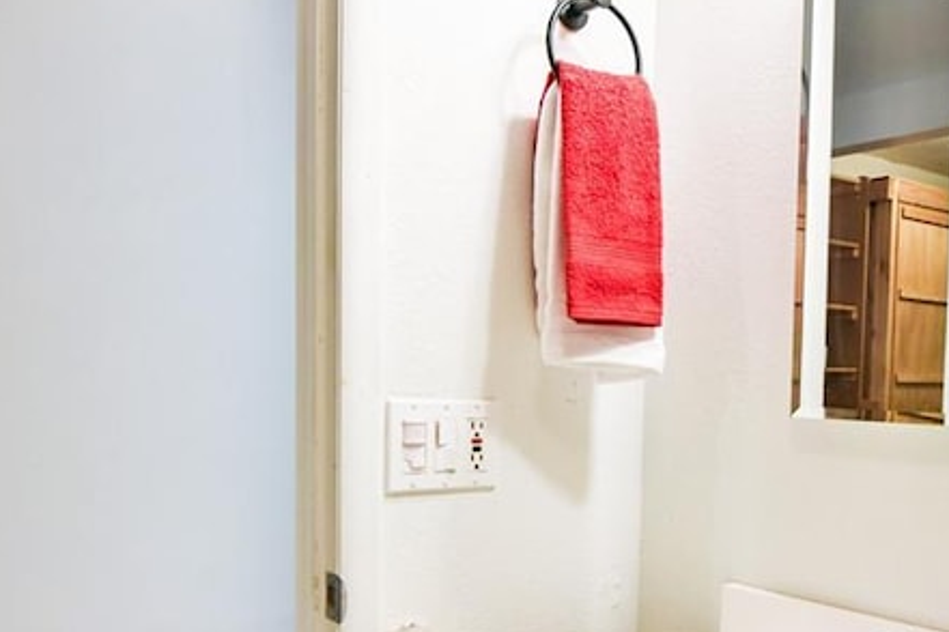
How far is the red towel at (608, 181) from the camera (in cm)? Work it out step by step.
Edges: (605, 72), (614, 328)
Actual size: about 35.4 cm
Size in the image = sqrt((614 - 605)^2 + (328 - 72)^2) = 256 px
Focal length: about 960 px
Depth = focal length * actual size / size in the image = 960 * 35.4 / 256 = 132.8 cm
